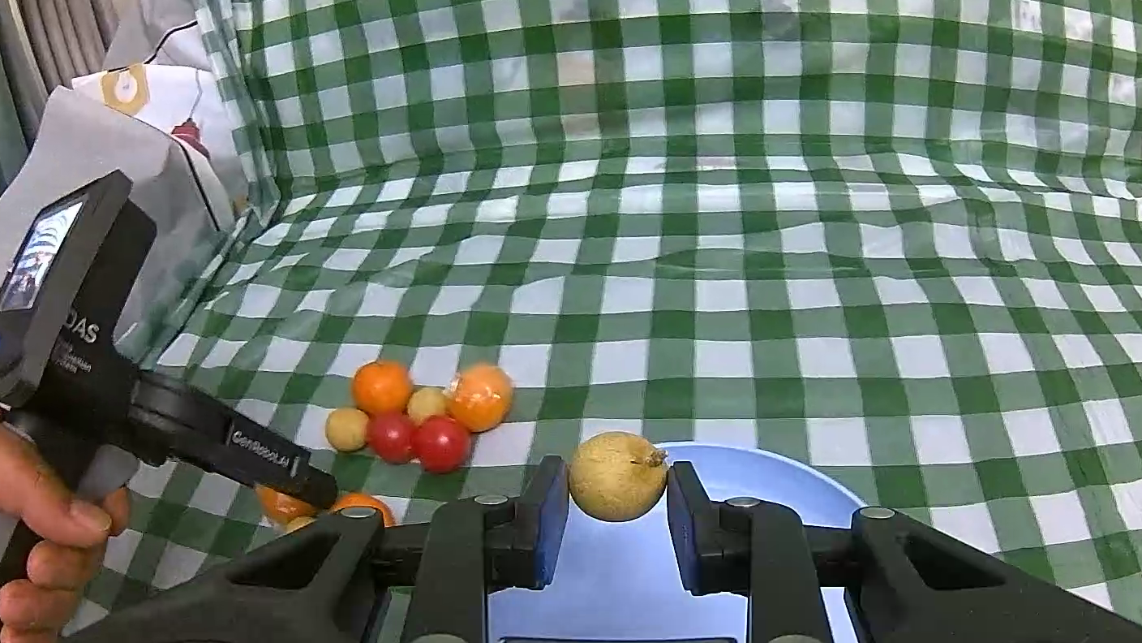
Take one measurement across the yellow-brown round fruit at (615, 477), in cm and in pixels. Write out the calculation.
Physical size ≈ 2.2 cm
Endpoints: (608, 522), (624, 432)
Apparent size = √((624 - 608)² + (522 - 432)²) = 91 px
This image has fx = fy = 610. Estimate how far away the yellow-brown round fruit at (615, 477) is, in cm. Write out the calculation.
Distance from the camera = focal length × physical size / apparent size = 610 × 2.2 / 91 = 14.7 cm
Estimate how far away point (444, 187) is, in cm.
54.8
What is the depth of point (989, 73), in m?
0.45
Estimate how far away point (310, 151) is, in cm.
56.2
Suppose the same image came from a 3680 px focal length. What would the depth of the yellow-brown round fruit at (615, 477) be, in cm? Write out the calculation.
Distance from the camera = focal length × physical size / apparent size = 3680 × 2.2 / 91 = 89.0 cm
